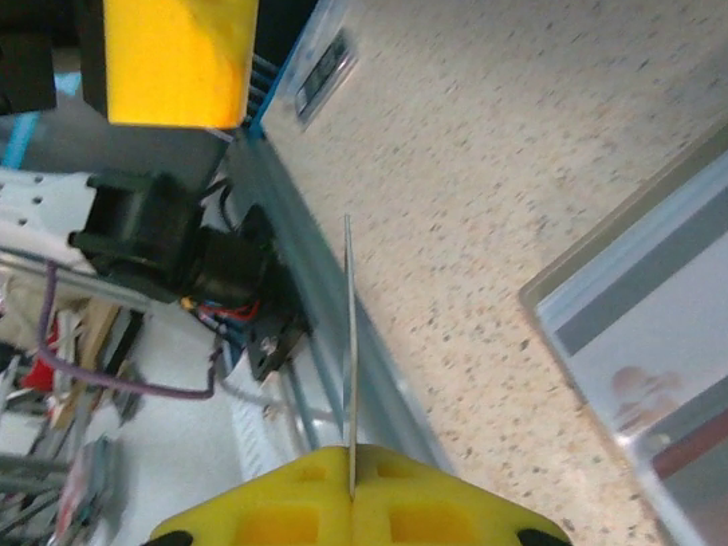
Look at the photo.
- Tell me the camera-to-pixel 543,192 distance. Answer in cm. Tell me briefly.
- Seen from the camera, pixel 543,192 lies at a depth of 25 centimeters.
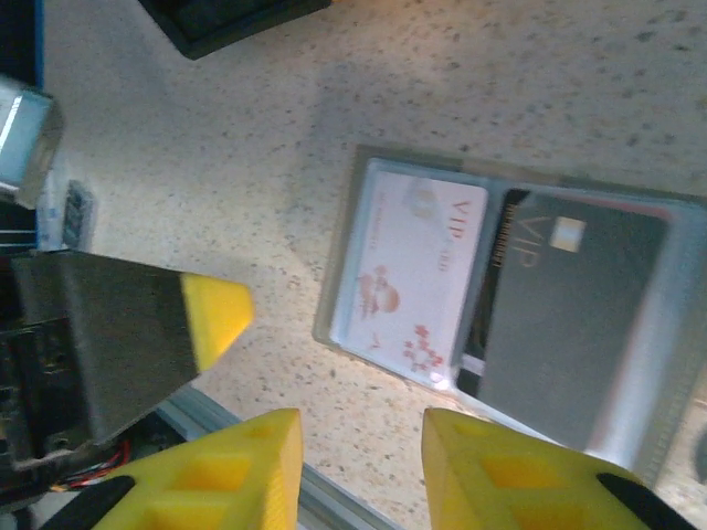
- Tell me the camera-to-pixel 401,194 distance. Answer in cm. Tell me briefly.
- Seen from the camera, pixel 401,194 lies at a depth of 20 centimeters.
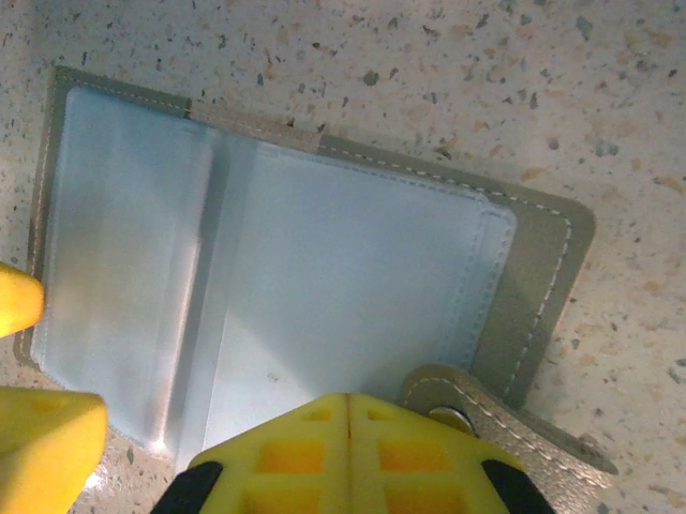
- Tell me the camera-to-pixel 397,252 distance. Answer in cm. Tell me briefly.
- Seen from the camera, pixel 397,252 lies at a depth of 9 centimeters.
